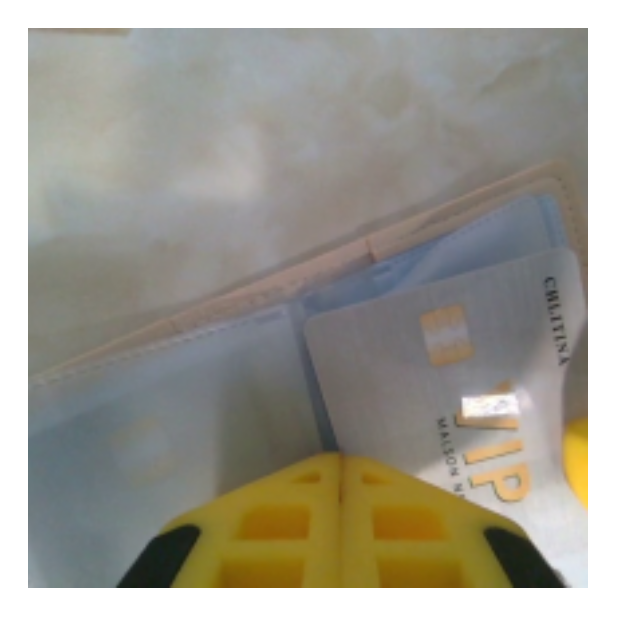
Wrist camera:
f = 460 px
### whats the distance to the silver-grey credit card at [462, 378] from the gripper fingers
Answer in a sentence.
Measured from the fingertips, the silver-grey credit card at [462, 378] is 3.2 cm away.

